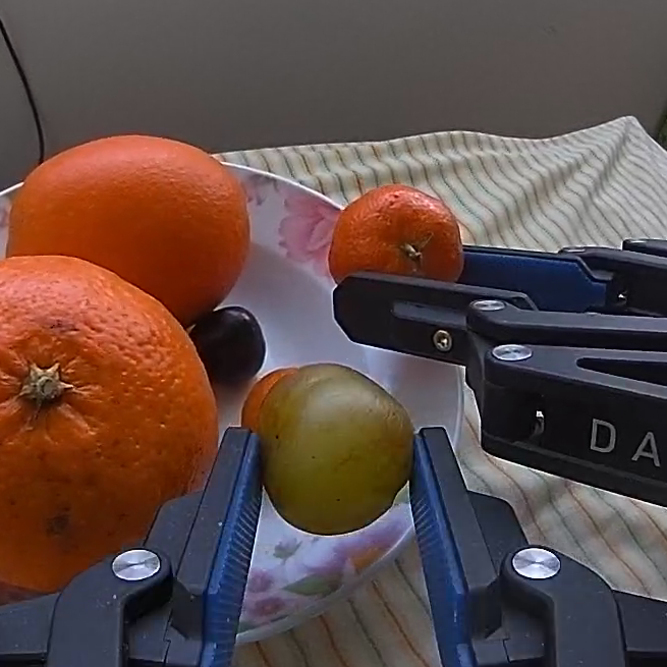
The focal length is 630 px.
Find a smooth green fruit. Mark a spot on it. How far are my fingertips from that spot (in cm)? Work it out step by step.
Where the fingertips would meet: at (335, 449), depth ≈ 13.1 cm
Smooth green fruit: at (334, 433), depth ≈ 10.9 cm
Forward = object depth - fingertip depth = 10.9 - 13.1 = -2.2 cm
Right of the fingertips ≈ 0.0 cm
Down from the fingertips ≈ -0.9 cm
Distance = √(forward² + right² + down²) = √((-2.2)² + 0.0² + (-0.9)²) = 2.4 cm
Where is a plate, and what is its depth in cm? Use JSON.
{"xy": [299, 570], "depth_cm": 13.4}
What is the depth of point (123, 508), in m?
0.10
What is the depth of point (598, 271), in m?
0.17
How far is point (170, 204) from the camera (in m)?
0.17
